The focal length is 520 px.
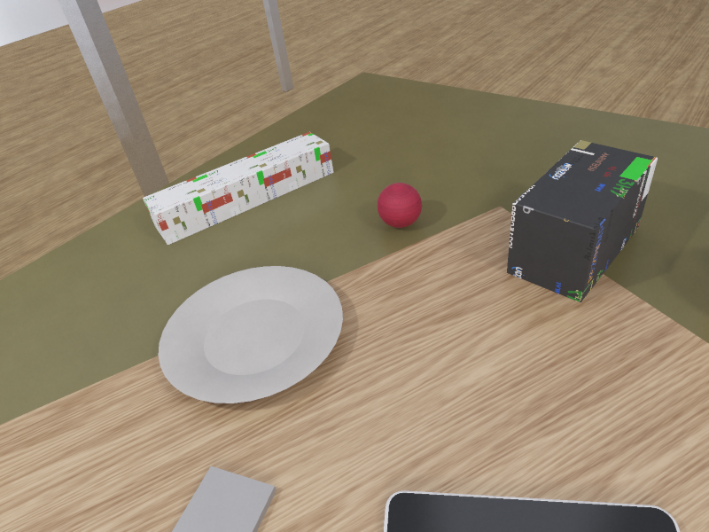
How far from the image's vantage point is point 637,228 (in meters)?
0.462

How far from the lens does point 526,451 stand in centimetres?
31.7

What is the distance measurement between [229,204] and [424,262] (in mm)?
219

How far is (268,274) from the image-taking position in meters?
0.457

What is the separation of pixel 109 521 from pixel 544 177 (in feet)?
1.266

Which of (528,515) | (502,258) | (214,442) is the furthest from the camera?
(502,258)

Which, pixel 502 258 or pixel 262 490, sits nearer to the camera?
pixel 262 490

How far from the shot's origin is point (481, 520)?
0.281m

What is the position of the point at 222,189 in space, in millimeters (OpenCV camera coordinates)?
(-135, -78, 536)

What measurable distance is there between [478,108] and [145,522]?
59.7cm

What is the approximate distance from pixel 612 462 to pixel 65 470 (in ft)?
1.127

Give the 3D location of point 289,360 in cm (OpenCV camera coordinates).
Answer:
(-4.8, 6.9, 38.6)

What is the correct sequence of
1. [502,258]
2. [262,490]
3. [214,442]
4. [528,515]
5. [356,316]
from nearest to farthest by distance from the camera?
[528,515], [262,490], [214,442], [356,316], [502,258]

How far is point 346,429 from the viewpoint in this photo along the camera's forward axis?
343mm

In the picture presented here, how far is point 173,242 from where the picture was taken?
0.534 m

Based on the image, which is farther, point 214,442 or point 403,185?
point 403,185

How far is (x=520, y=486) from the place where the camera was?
30.1cm

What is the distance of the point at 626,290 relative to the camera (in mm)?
409

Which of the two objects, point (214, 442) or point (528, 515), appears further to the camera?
point (214, 442)

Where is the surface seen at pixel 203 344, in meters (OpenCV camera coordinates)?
(-0.119, 0.062, 0.413)

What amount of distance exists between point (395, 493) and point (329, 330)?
0.439 feet

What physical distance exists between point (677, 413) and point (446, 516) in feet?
0.528

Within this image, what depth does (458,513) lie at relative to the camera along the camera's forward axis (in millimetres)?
285
